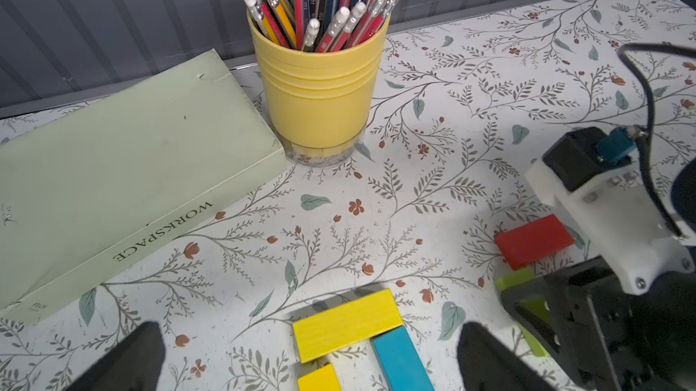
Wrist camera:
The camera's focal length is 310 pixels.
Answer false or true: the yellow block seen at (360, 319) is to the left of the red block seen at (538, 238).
true
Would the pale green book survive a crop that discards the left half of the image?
no
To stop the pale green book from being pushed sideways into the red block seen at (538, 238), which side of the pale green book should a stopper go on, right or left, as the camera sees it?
right
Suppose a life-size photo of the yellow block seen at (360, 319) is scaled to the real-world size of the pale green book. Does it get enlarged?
yes
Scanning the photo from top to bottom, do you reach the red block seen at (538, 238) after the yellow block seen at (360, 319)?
no
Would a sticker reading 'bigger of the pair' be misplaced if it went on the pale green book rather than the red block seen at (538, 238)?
no
